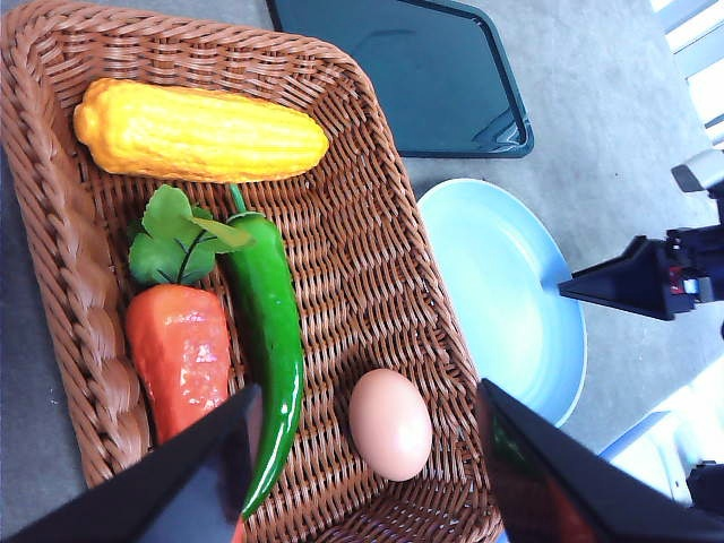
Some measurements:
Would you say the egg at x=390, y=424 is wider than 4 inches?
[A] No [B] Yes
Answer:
[A]
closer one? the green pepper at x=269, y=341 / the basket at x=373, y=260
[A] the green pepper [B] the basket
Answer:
[A]
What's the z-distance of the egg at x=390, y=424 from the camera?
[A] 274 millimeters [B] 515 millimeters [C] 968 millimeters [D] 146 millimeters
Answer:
[A]
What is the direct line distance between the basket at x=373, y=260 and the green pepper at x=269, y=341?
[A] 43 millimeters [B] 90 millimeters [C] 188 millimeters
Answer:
[B]
